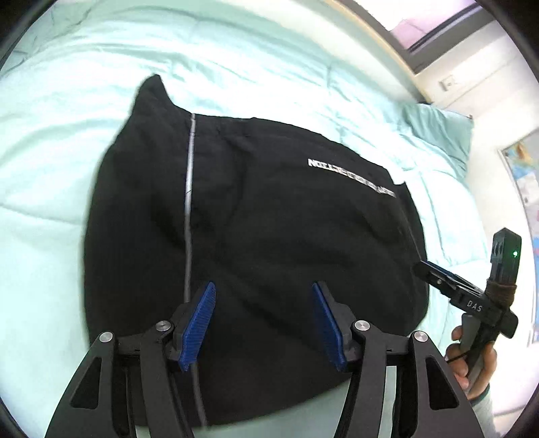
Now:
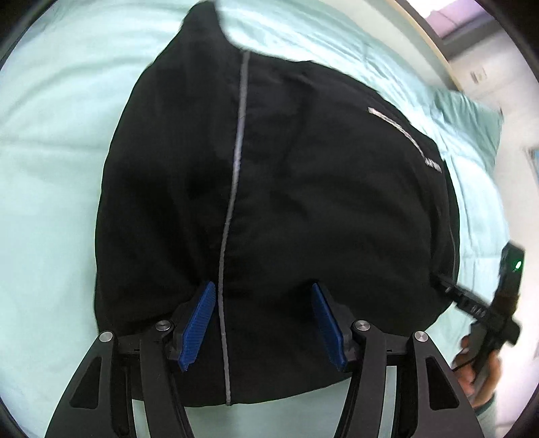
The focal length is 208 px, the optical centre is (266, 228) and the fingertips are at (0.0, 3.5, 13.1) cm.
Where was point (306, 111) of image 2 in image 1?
[249, 177]
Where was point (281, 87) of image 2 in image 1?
[228, 154]
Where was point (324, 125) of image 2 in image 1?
[267, 188]
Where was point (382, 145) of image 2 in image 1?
[325, 189]
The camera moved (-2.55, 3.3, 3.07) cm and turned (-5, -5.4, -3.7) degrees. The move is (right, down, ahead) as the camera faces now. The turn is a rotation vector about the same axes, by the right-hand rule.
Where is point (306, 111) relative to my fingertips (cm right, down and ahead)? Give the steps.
Match in image 1: (249, 177)
Lens distortion: too large to triangulate
Depth by eye: about 14.1 cm
Right of the camera: about 3.1 cm
Down from the camera: about -9.1 cm
From the fingertips = (right, down, depth) - fingertips = (3.1, -9.1, 14.1) - (0.0, 3.5, 13.1) = (3.1, -12.6, 1.0) cm
If I closed now, would that point be between the fingertips? no
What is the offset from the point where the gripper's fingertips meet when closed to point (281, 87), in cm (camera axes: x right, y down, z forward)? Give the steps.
Match in image 1: (228, 154)
Lens distortion: too large to triangulate
Depth by eye: about 14.1 cm
Right of the camera: about 1.2 cm
Down from the camera: about -11.5 cm
From the fingertips = (right, down, depth) - fingertips = (1.2, -11.5, 14.1) - (0.0, 3.5, 13.1) = (1.2, -15.0, 1.0) cm
If I closed now, would that point be between the fingertips? no
